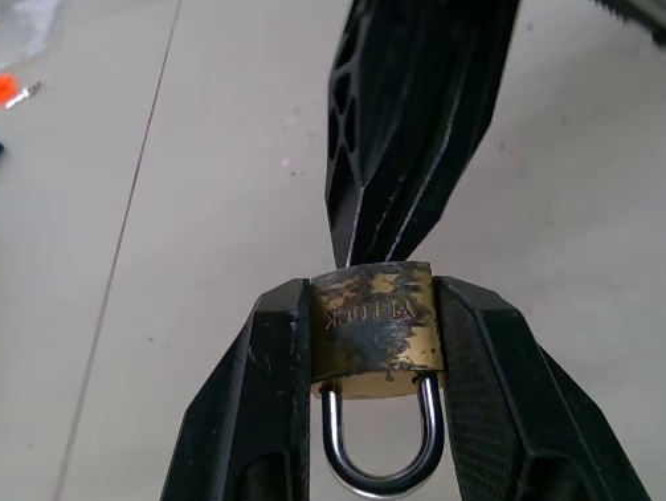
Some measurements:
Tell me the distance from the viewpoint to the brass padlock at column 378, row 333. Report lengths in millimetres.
87
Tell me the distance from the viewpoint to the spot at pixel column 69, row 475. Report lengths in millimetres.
212
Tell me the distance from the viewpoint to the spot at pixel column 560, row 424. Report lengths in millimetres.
60
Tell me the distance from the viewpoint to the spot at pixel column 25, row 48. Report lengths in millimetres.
502
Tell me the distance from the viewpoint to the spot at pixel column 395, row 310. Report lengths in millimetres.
89
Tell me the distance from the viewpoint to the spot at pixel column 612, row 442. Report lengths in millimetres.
60
